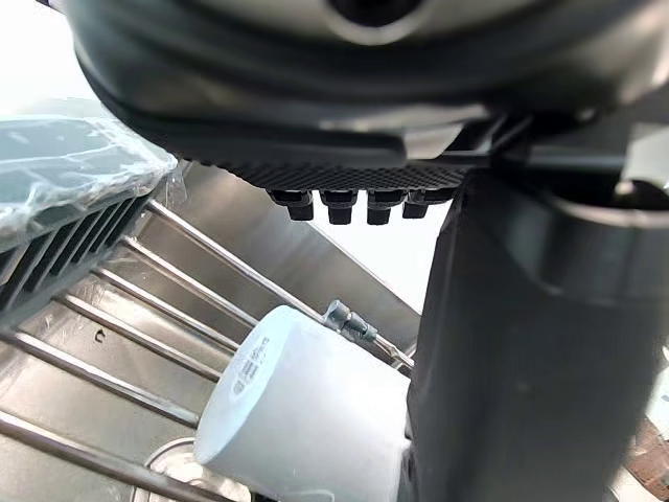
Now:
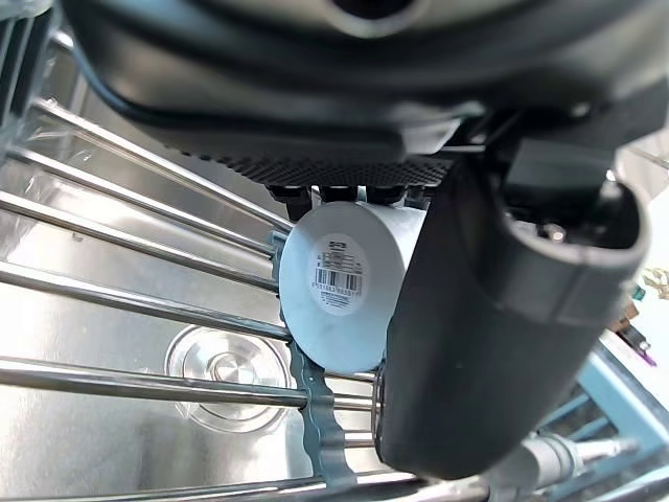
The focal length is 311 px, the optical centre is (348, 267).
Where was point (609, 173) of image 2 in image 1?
on the gripper
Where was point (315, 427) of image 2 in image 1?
out of view
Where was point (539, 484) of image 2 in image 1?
out of view
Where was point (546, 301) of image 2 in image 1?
on the gripper
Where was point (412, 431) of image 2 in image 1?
on the gripper
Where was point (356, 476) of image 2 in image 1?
out of view
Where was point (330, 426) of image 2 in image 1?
out of view
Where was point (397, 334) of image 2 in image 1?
on the gripper
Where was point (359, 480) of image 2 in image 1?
out of view
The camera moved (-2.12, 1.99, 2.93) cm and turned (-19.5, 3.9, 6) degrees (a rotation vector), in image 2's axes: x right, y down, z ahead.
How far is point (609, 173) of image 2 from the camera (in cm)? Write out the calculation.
Same point in image 1: it moves with the camera, so can't triangulate
Estimated depth ≈ 4.7 cm
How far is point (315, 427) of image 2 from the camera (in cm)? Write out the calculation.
Same point in image 1: out of view, so can't triangulate
Estimated depth ≈ 12.4 cm
